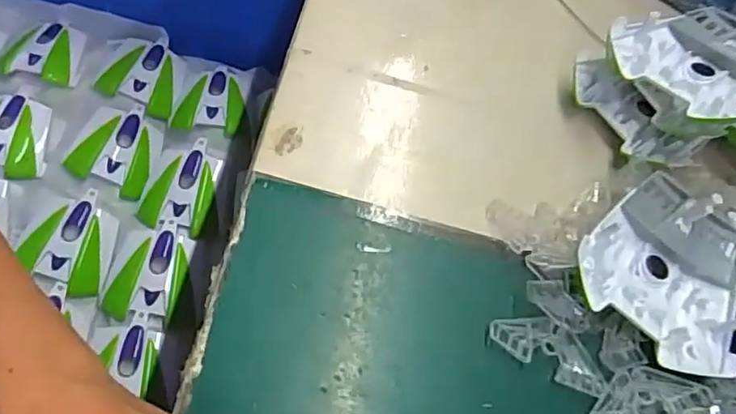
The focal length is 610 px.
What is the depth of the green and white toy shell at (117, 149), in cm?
67.2
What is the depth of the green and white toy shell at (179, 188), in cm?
66.2
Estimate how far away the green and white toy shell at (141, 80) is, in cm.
72.3
